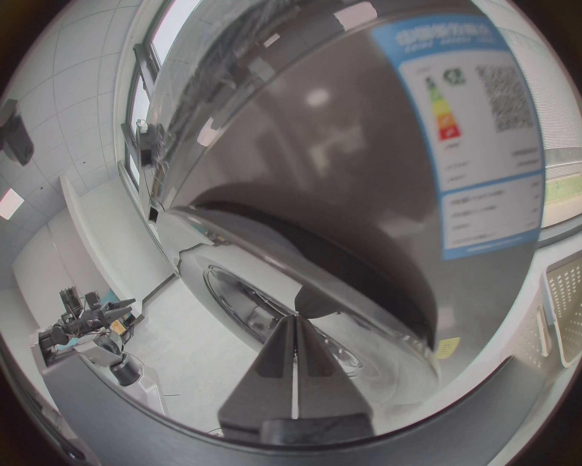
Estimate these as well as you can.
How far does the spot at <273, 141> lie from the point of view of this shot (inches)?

The spot at <273, 141> sits about 2.8 in away.

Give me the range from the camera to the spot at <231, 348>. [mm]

It's about 770 mm away.

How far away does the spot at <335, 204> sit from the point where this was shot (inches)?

The depth is 3.0 in.

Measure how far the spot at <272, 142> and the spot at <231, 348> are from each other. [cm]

Roughly 107.0 cm.

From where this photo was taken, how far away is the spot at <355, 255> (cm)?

The camera is 8.6 cm from the spot at <355, 255>.

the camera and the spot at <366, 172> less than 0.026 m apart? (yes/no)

no

